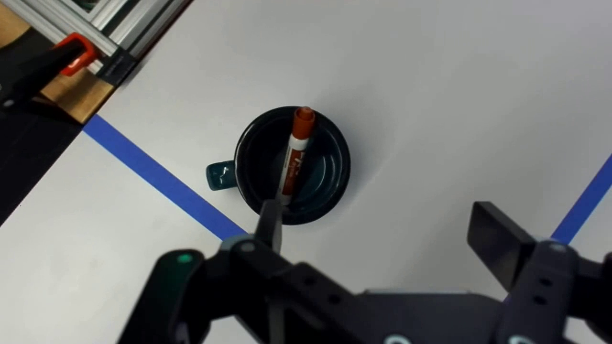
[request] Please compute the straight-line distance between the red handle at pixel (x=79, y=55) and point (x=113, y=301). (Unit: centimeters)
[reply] Estimated: 26.1 cm.
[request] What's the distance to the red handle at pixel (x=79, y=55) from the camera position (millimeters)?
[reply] Around 346 mm.
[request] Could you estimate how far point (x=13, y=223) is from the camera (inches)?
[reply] Roughly 15.2 in from the viewpoint.
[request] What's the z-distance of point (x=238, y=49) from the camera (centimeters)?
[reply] Around 40.1 cm.
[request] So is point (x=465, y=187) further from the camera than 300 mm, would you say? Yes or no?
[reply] yes
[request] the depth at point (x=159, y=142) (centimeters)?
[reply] It's 39.5 cm away.
